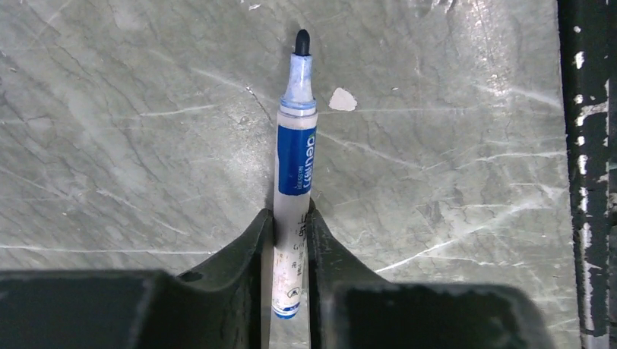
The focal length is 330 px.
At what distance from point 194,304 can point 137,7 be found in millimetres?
109

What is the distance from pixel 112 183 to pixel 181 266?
5.7 cm

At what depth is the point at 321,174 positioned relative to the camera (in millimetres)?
139

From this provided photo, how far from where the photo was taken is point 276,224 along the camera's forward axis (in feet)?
0.463

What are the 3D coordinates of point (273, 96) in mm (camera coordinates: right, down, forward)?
(-13, -29, 123)

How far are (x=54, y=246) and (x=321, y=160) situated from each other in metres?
0.155

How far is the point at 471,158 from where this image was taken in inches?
5.14

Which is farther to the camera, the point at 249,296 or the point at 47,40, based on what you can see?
the point at 47,40

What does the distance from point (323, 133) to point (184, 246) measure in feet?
0.313

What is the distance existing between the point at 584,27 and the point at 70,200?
8.59 inches

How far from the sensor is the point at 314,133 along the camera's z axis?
0.122m

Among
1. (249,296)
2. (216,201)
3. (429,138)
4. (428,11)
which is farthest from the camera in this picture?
(216,201)

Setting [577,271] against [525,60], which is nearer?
[525,60]

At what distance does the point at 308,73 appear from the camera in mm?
113

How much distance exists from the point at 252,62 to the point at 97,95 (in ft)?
0.213

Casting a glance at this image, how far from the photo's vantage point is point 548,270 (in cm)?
15.9

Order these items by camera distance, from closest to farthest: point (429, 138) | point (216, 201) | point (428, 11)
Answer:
point (428, 11)
point (429, 138)
point (216, 201)

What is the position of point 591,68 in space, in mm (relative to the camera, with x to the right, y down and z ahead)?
(95, -36, 110)

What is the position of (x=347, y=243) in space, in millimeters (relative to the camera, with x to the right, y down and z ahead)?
(19, 33, 158)

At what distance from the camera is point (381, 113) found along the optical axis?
4.86 inches

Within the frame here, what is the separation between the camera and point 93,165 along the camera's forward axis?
0.476 feet

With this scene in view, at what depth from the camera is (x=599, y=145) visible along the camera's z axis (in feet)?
0.404

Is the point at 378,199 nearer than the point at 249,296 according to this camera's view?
No
